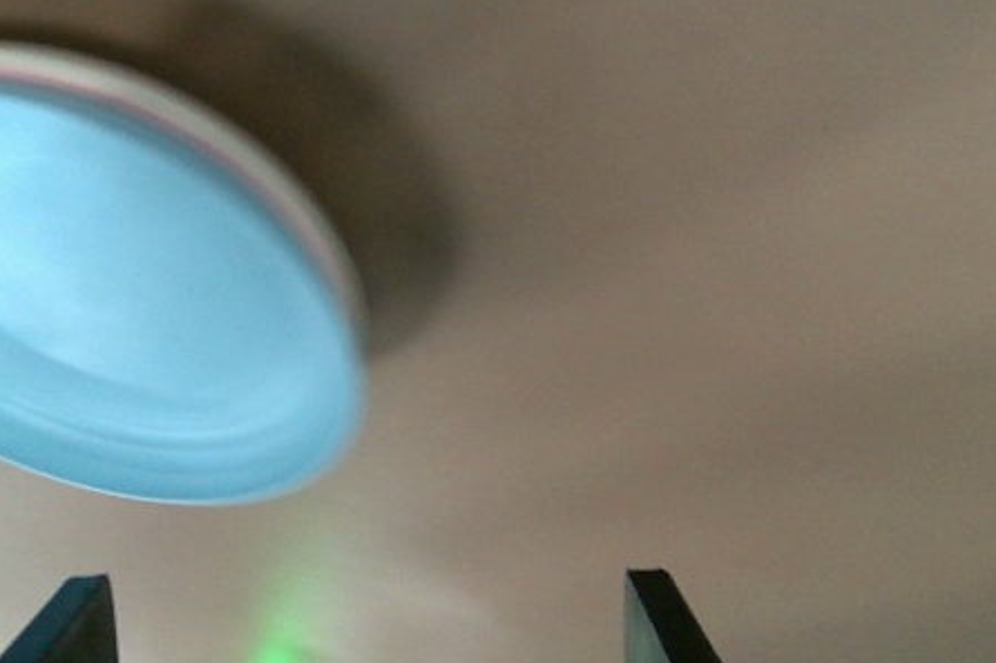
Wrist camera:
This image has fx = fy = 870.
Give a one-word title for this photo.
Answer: Plate
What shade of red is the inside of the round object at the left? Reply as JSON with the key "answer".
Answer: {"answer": "It isn't red; the inside is light blue."}
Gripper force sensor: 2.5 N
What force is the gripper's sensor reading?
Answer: The gripper's force sensor reads 2.5 N.
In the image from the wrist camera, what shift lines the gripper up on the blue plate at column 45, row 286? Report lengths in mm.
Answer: Left by 122 mm and up by 38 mm.
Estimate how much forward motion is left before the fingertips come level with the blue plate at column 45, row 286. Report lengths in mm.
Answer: 142 mm.
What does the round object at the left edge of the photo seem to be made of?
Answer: It looks like it is made of smooth plastic, though the blur makes it hard to be certain.
